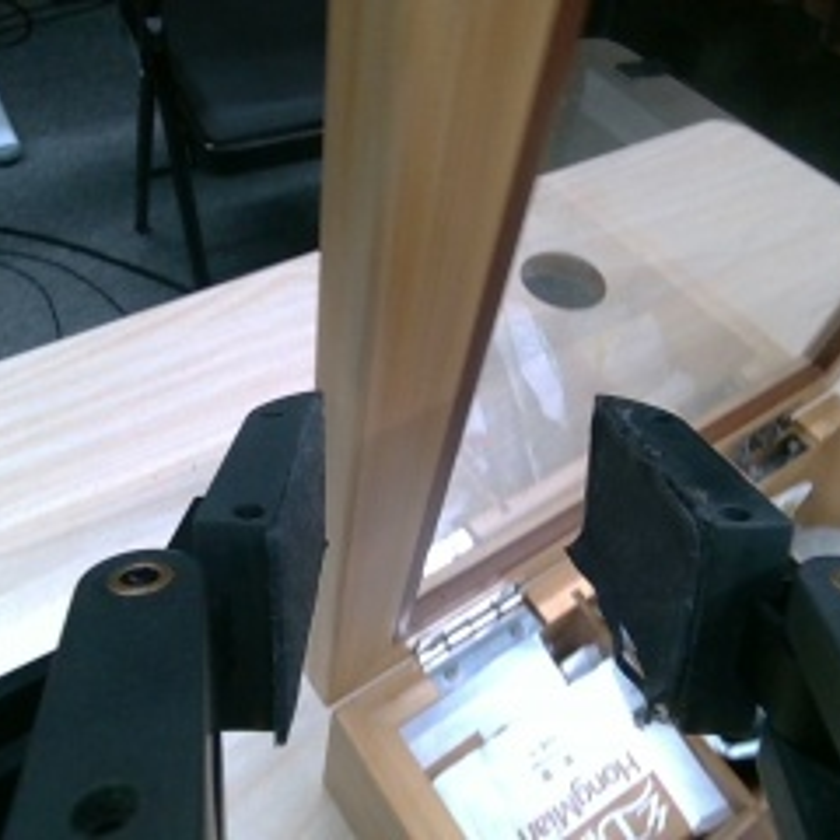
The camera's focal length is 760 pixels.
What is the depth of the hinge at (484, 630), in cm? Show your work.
True size ≈ 3.7 cm
Edge pixels: (425, 671), (526, 602)
Apparent size = sqrt((526 - 425)^2 + (671 - 602)^2) = 122 px
Depth = focal length * true size / apparent size = 760 * 3.7 / 122 = 23.0 cm
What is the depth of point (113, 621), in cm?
6.3
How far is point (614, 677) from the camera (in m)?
0.214
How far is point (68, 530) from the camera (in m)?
0.307
